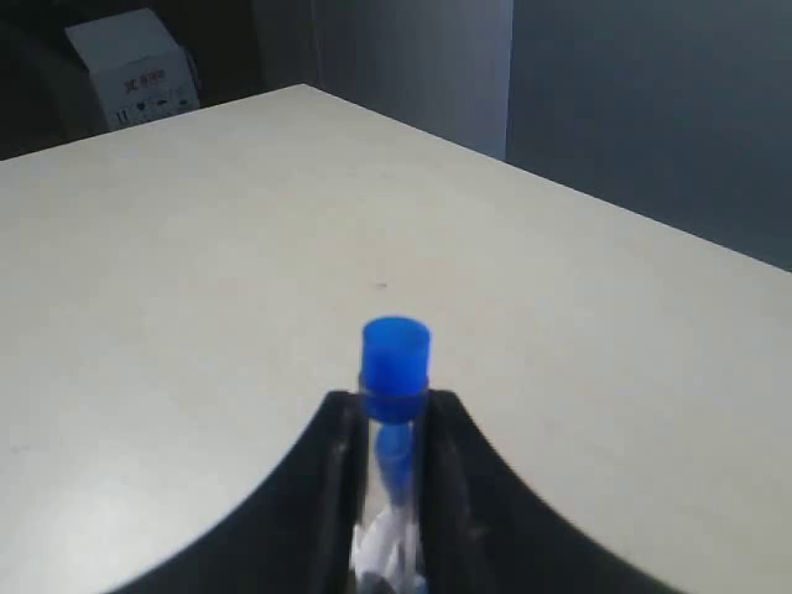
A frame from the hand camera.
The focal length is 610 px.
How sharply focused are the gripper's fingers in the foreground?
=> Blurred and out of focus
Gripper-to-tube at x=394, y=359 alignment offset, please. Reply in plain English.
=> 0.0 cm right and 2.4 cm up to line up with the tube at x=394, y=359.
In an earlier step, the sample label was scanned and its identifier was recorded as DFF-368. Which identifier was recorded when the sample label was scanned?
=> The recorded identifier was DFF-368.
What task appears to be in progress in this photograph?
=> A gripper appears to be handling a slender object with a blue top above a pale surface.
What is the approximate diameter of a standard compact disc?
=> A standard compact disc is about 12 centimetres in diameter.
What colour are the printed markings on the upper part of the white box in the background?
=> Red
